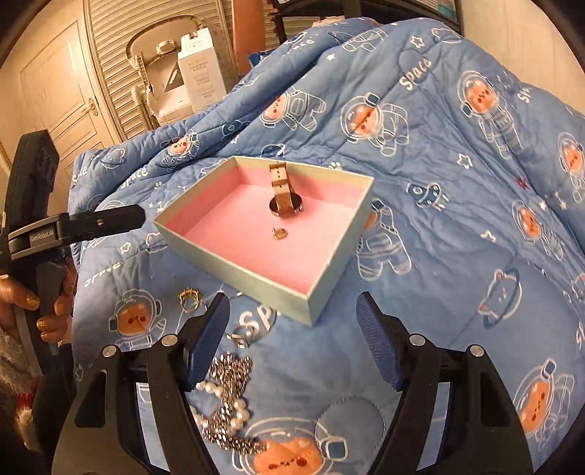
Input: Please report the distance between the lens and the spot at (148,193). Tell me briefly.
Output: The spot at (148,193) appears at a camera distance of 34.9 cm.
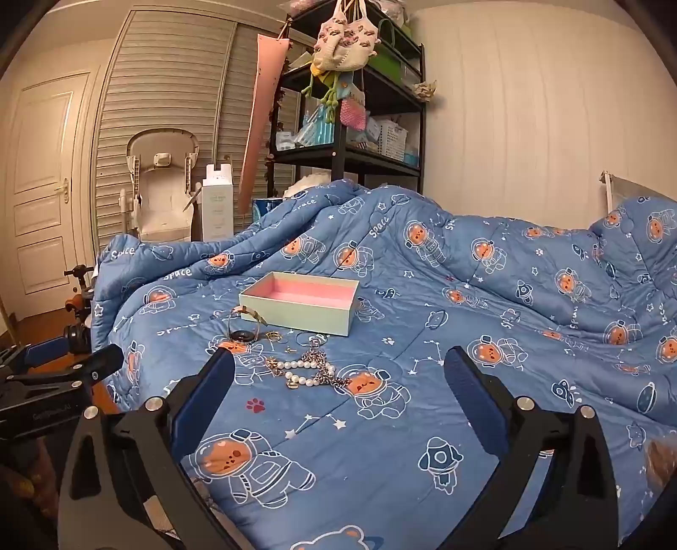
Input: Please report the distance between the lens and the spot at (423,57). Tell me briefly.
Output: The spot at (423,57) appears at a camera distance of 123.7 cm.
